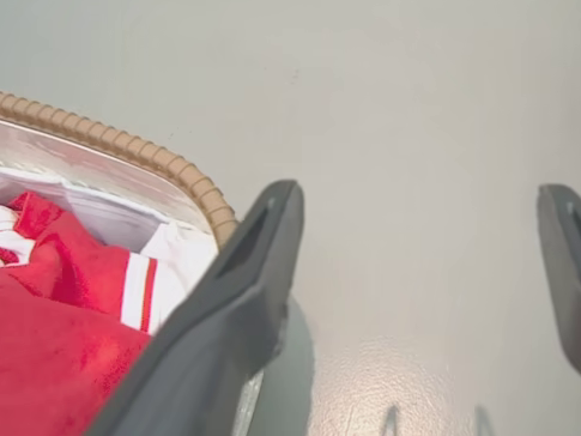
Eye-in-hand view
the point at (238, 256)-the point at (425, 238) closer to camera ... point at (238, 256)
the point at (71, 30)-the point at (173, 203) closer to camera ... point at (173, 203)
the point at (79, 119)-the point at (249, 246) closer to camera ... point at (249, 246)
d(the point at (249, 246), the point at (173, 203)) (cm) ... 18.2
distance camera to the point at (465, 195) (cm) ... 38.7
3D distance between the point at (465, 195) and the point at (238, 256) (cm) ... 32.0
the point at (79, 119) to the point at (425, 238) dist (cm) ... 21.9
